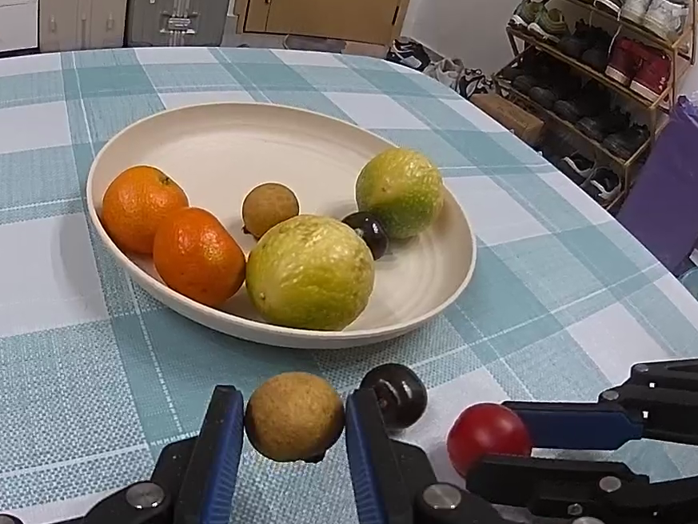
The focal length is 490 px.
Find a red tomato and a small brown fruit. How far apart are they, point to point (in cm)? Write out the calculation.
Red tomato: pixel (482, 431), depth ≈ 16.1 cm
Small brown fruit: pixel (296, 410), depth ≈ 10.7 cm
Offset in the image plane ≈ 7.2 cm
Depth offset = 16.1 - 10.7 = 5.4 cm
Total distance = √(offset in the image plane² + depth offset²) = √(7.2² + 5.4²) = 9.0 cm
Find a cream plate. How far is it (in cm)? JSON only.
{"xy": [220, 150], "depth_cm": 34.3}
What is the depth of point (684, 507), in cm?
8.8
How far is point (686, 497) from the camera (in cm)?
8.9
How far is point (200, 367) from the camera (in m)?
0.214
